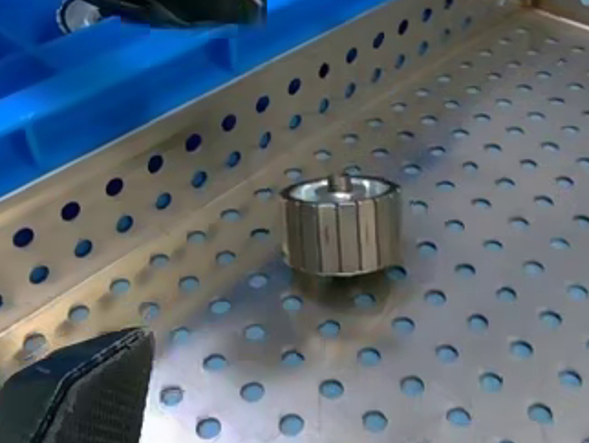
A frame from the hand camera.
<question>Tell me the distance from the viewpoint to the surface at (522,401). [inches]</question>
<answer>Approximately 7.1 in</answer>
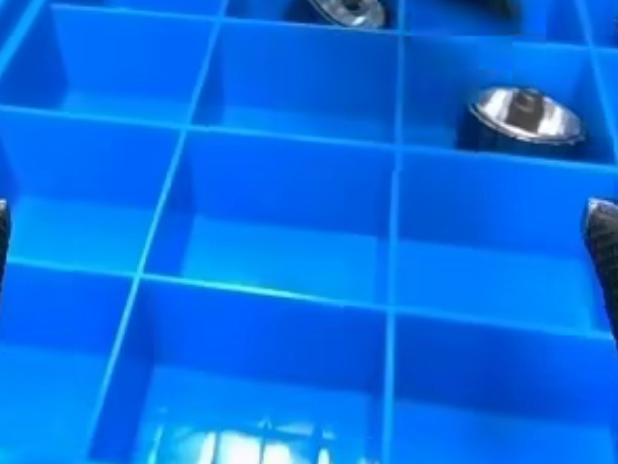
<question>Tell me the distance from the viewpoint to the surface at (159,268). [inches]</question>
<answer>Approximately 7.9 in</answer>
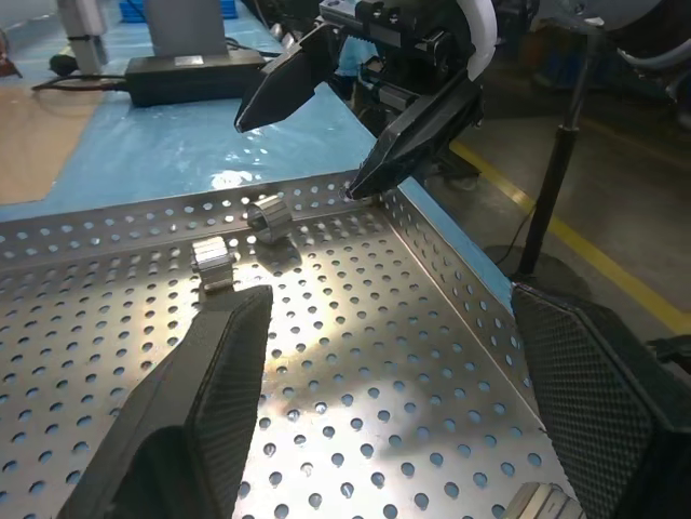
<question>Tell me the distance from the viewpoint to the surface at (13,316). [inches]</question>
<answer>Approximately 10.6 in</answer>
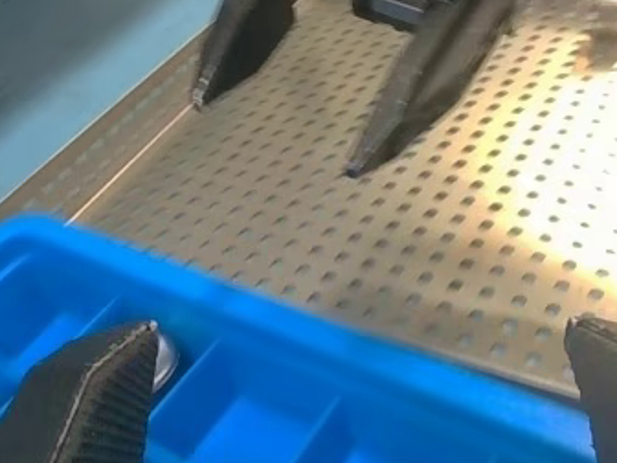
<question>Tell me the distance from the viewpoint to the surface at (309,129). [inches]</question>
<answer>Approximately 17.9 in</answer>
